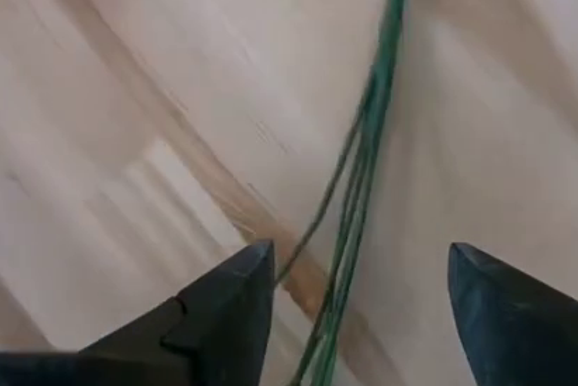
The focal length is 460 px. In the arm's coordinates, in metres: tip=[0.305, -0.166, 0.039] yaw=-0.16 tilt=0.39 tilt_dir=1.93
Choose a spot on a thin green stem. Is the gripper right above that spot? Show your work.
Thin green stem: pixel (357, 171)
Spot straight below the gripper: (381, 245)
Gap right in the image ≈ -0.007 m
Gap up in the image ≈ 0.024 m
Image right, in the arm's axes = (cos(yaw), sin(yaw)) = (cos(-0.16), sin(-0.16)) = (0.987, -0.159)
Image up, in the arm's axes = (-sin(yaw), cos(yaw)) = (0.159, 0.987)
Move = gap right * image right + gap up * image up = -0.007 * (0.987, -0.159) + 0.024 * (0.159, 0.987) = (-0.003, 0.025) m
Goal = tip + move = (0.305, -0.166) + (-0.003, 0.025) = (0.302, -0.141) m
Distance to move = sqrt((-0.003)^2 + 0.025^2) = 0.025 m
Lined up (within 0.02 m)? 0.025 >= 0.02, so no
